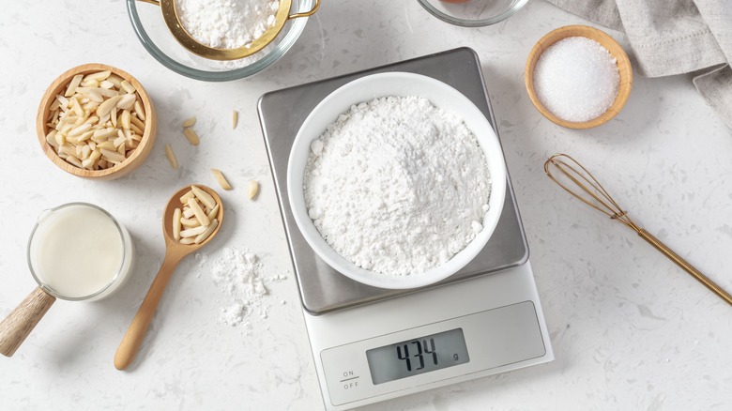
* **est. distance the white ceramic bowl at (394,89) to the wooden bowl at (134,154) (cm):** 19.0
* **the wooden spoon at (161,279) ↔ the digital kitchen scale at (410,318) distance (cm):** 18.0
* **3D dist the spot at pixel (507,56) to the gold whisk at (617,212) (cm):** 14.3
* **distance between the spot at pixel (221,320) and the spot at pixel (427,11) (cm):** 27.5
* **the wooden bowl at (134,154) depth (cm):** 64.2
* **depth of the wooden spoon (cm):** 65.6
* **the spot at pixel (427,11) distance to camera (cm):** 68.2
